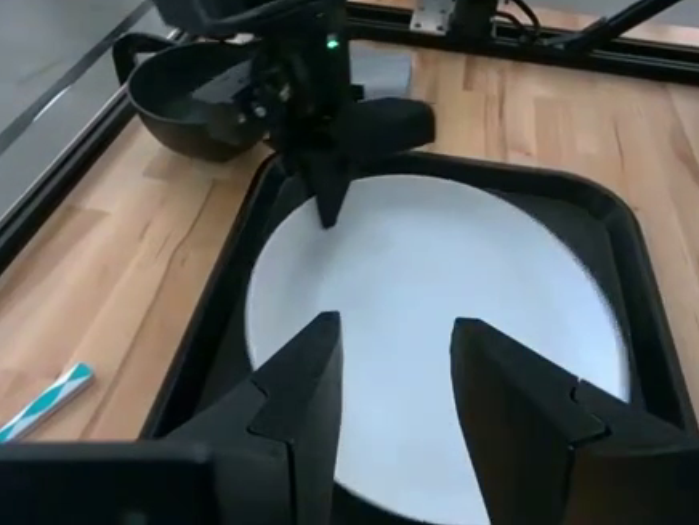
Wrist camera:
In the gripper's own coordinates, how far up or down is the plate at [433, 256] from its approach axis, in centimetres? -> For the arm to point straight at the plate at [433, 256], its up/down shift in the gripper's own frame is 9.3 centimetres down.
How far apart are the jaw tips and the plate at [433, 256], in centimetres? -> Straight-line range from the fingertips to the plate at [433, 256]: 30.4 centimetres.
